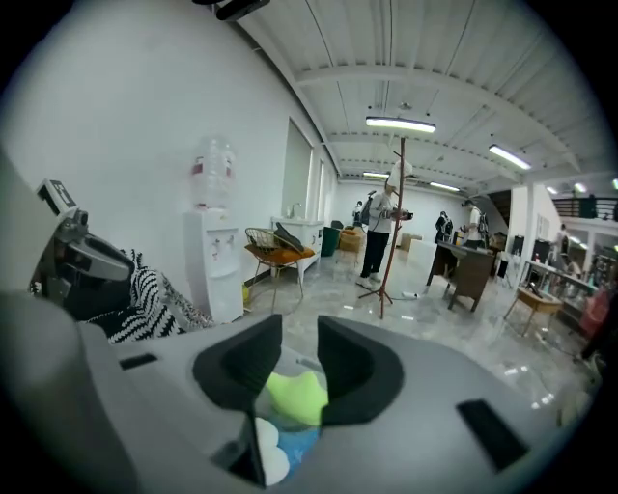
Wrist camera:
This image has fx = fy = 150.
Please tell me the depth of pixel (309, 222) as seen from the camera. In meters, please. 1.786m
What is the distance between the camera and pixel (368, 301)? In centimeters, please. 148.9cm
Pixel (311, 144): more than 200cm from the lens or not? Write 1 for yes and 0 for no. 1
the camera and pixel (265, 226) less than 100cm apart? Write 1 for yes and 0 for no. 0
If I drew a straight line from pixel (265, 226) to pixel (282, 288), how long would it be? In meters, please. 0.783m
